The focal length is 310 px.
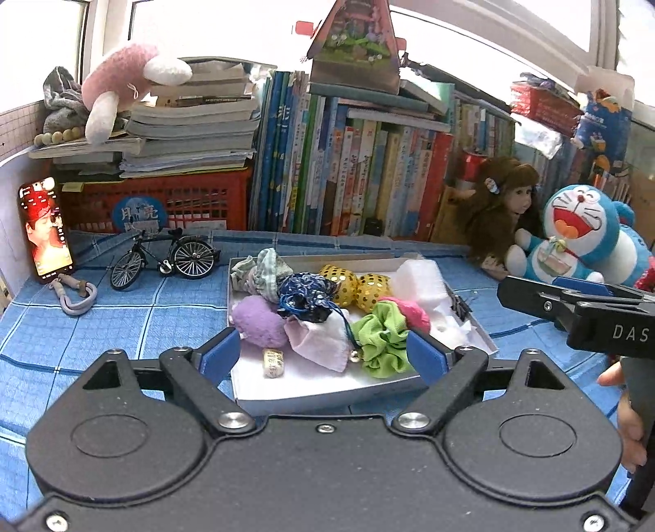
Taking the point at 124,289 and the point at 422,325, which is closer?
the point at 422,325

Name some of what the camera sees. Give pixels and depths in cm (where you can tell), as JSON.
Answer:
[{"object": "red crate", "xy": [164, 205], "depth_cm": 44.5}, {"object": "model bicycle", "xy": [164, 258], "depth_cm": 42.5}, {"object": "lit phone", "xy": [45, 229]}, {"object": "dark blue pouch", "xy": [305, 293], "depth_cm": 31.4}, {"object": "pale cloth", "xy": [317, 340], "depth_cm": 30.4}, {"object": "pink ball", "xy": [412, 313], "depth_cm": 30.7}]

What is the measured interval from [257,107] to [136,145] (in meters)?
0.183

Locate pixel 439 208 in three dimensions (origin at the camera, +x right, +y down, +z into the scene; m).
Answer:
(0.231, -0.102, 0.590)

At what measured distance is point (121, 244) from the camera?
435 millimetres

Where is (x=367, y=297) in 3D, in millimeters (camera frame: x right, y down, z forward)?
(53, 50, 391)

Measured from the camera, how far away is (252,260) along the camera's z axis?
395mm

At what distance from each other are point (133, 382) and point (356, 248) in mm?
498

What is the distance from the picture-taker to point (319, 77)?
44.3 centimetres

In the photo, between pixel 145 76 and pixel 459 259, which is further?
pixel 459 259

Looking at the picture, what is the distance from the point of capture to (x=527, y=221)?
0.524 meters

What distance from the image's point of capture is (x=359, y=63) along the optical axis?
0.480 metres

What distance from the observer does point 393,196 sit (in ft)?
1.963

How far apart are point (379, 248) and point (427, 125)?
9.91 inches

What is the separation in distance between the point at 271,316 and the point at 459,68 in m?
0.737

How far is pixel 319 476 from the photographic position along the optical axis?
0.044m

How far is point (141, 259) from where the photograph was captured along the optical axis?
387 mm

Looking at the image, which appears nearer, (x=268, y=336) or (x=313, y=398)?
(x=313, y=398)
